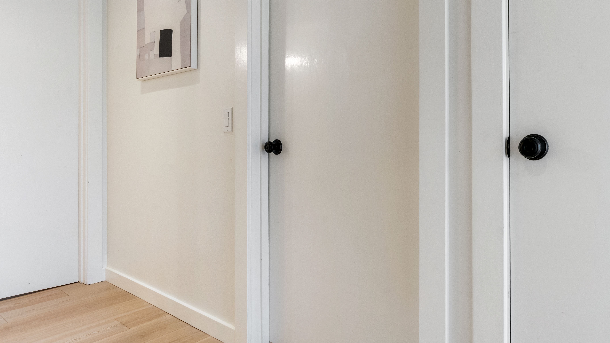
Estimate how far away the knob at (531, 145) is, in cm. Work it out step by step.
Edge pixels: (518, 147), (548, 147)
True span ≈ 7.7 cm
Span in pixels = 548 − 518 = 30 px
Focal length ≈ 390 px
Depth = focal length × true span ÷ span in pixels = 390 × 7.7 ÷ 30 = 100.1 cm
